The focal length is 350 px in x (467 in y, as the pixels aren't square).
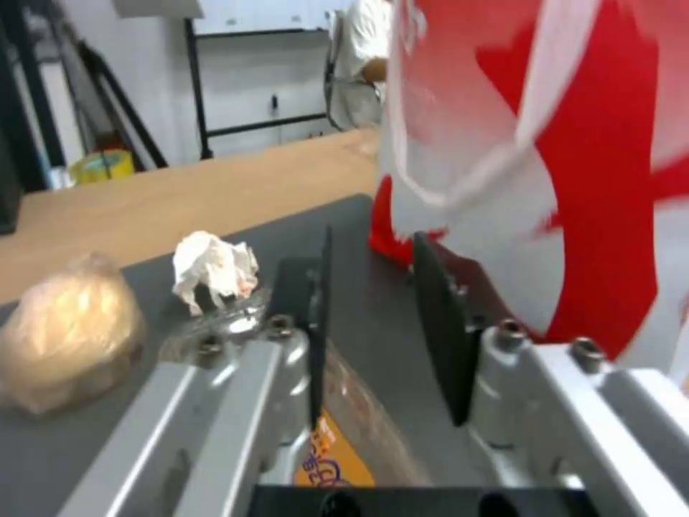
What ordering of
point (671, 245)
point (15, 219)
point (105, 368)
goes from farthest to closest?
point (15, 219) → point (105, 368) → point (671, 245)

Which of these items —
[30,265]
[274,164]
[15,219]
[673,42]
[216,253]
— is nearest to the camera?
[673,42]

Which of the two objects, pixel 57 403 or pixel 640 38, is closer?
pixel 640 38

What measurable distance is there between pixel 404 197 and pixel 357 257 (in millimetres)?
97

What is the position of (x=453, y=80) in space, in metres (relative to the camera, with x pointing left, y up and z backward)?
(-0.073, 0.089, -0.229)

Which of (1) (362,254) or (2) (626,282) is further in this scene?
(1) (362,254)

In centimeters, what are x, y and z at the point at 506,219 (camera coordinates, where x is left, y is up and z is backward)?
(-11.3, 2.1, -24.2)

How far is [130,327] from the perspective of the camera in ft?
0.883

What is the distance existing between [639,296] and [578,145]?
0.278 ft

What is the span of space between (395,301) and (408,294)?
1.8 cm

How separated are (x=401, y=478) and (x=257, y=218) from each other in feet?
1.076

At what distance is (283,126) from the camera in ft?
10.310

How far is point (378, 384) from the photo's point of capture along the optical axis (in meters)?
0.266

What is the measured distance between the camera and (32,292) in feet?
0.758

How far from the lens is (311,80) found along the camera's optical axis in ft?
10.609

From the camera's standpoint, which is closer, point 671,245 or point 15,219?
point 671,245

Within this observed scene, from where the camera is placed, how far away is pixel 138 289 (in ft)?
1.136

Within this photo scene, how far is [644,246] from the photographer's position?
0.660ft

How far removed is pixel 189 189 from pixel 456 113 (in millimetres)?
429

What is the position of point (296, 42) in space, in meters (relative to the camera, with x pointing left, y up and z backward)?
(0.414, 1.431, -3.039)

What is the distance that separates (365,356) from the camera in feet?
0.946

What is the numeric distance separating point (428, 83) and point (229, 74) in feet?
9.593

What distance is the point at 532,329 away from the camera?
26.7cm
